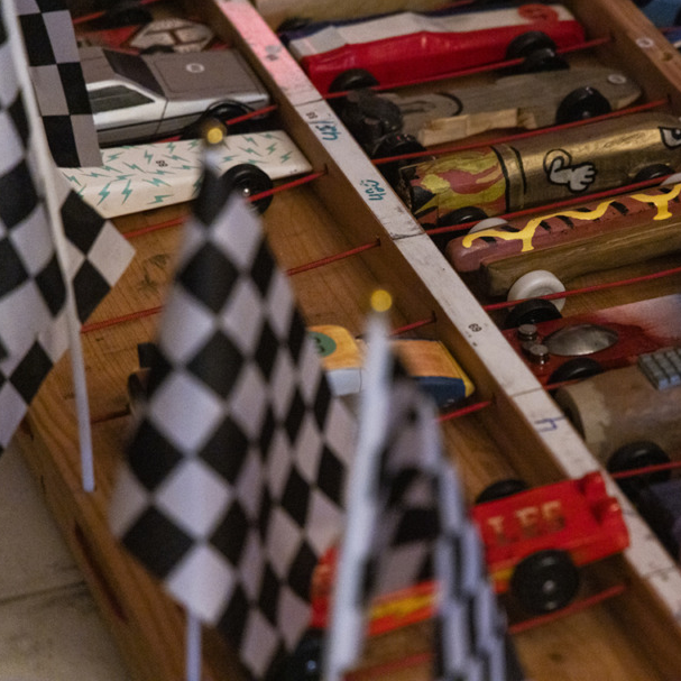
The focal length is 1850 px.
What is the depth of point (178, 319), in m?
0.631
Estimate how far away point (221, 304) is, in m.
0.633
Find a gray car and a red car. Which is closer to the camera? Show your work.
Gray car: at (165, 92), depth: about 102.3 cm
Red car: at (513, 550), depth: about 76.6 cm
Depths: 76.6 < 102.3
Closer to the camera: red car
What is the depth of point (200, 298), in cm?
62.9
